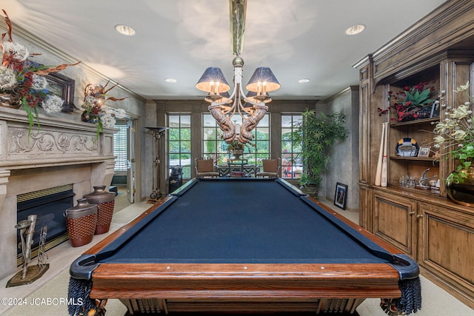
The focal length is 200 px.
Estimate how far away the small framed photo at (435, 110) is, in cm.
218.9
